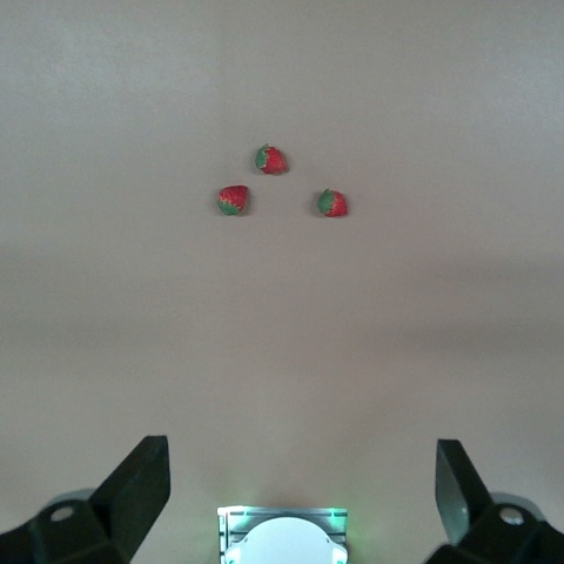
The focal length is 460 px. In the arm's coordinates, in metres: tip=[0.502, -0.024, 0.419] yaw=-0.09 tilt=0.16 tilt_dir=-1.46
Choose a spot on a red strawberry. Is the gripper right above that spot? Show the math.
Red strawberry: at (269, 159)
Going straight down, the gripper lands at: (313, 241)
Error right in the image ≈ -0.047 m
Error up in the image ≈ 0.101 m
Image right, in the arm's axes = (cos(yaw), sin(yaw)) = (cos(-0.09), sin(-0.09)) = (0.996, -0.090)
Image up, in the arm's axes = (-sin(yaw), cos(yaw)) = (0.090, 0.996)
Move = error right * image right + error up * image up = -0.047 * (0.996, -0.090) + 0.101 * (0.090, 0.996) = (-0.038, 0.105) m
Target = tip + move = (0.502, -0.024) + (-0.038, 0.105) = (0.464, 0.081) m
Length of the move = sqrt((-0.038)^2 + 0.105^2) = 0.112 m
Lined up (within 0.02 m)? 0.112 >= 0.02, so no
